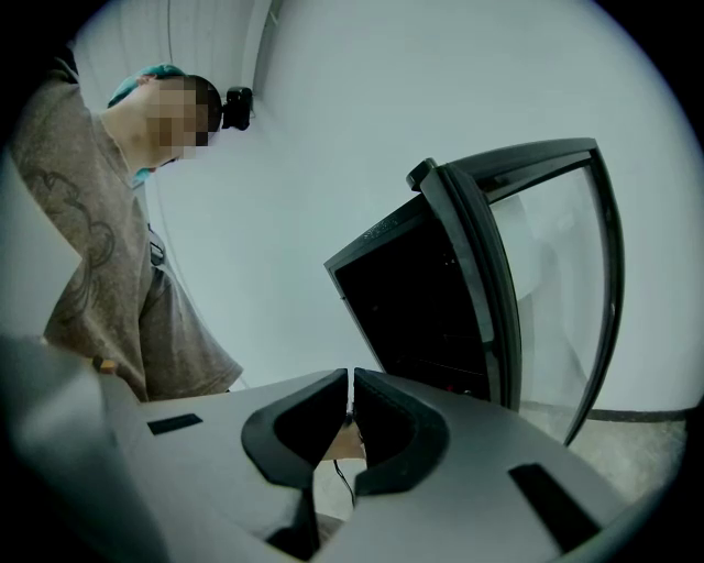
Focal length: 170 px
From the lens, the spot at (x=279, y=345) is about 920 millimetres away.
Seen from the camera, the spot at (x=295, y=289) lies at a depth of 991 millimetres.
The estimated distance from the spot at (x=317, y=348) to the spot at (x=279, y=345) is 234 millimetres.
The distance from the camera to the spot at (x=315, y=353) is 1010 millimetres.
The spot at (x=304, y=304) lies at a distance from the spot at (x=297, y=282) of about 142 millimetres.
